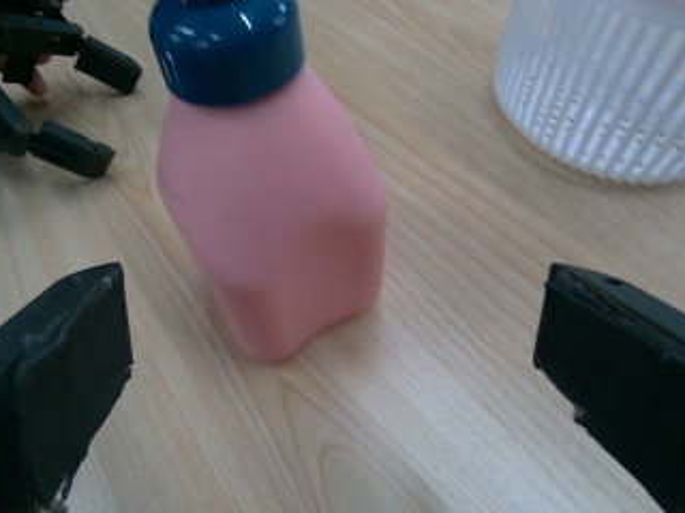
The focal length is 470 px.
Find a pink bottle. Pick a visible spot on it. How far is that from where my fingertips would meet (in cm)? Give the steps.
Where the fingertips would meet: at (326, 291), depth: about 11.2 cm
Pink bottle: at (277, 229), depth: about 13.2 cm
Ahead = object depth - fingertip depth = 13.2 - 11.2 = 2.0 cm
Right of the fingertips: about -1.2 cm
Down from the fingertips: about -1.6 cm
Straight-line distance = sqrt(ahead^2 + right^2 + down^2) = sqrt(2.0^2 + (-1.2)^2 + (-1.6)^2) = 2.8 cm
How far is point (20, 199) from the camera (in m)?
0.277
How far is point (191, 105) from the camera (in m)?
0.118
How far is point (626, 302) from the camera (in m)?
0.076
